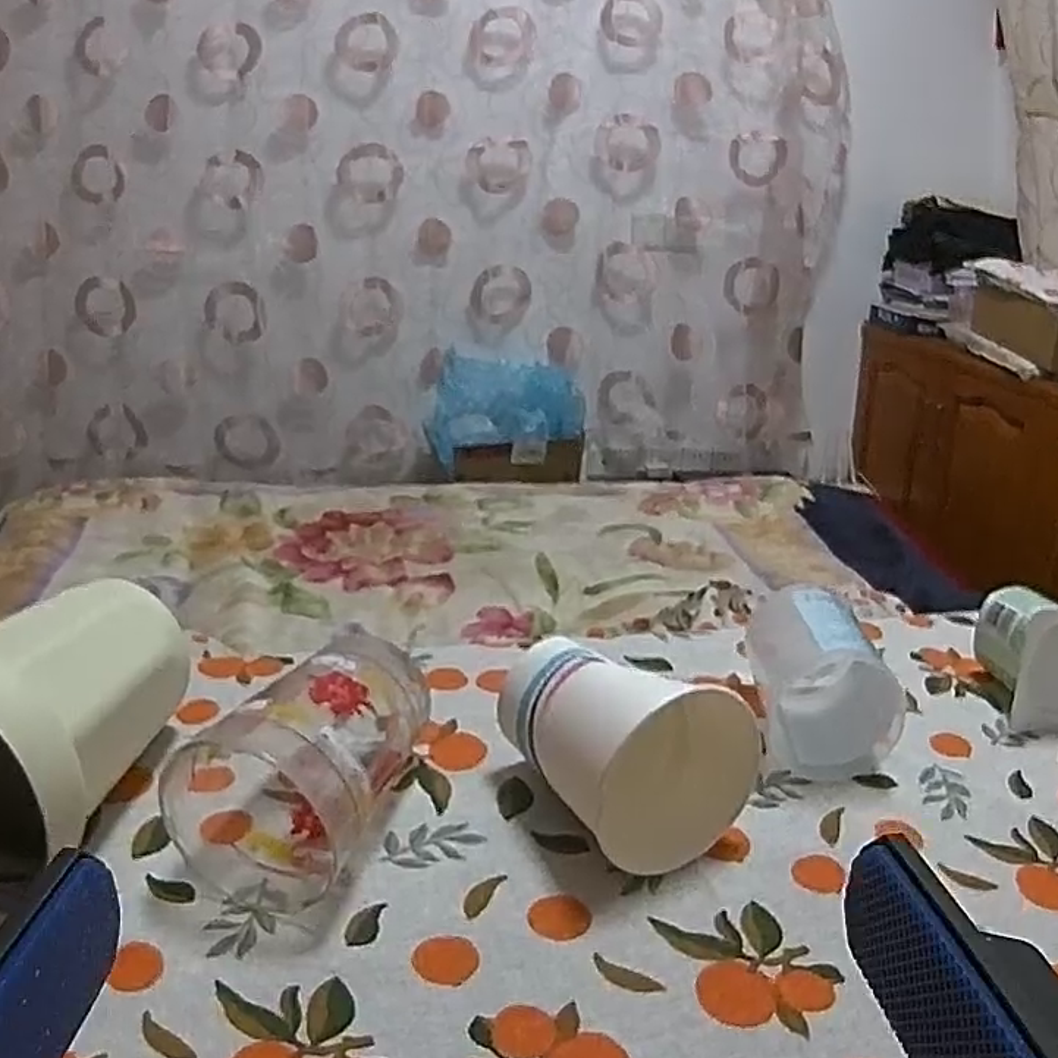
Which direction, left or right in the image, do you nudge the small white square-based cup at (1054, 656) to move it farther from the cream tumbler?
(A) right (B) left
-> (A) right
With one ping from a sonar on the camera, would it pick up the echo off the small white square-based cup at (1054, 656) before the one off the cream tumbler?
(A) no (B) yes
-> (A) no
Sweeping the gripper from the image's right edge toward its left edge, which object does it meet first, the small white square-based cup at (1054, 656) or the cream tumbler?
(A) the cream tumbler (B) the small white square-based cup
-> (B) the small white square-based cup
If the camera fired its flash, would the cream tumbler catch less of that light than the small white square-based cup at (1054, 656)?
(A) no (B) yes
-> (A) no
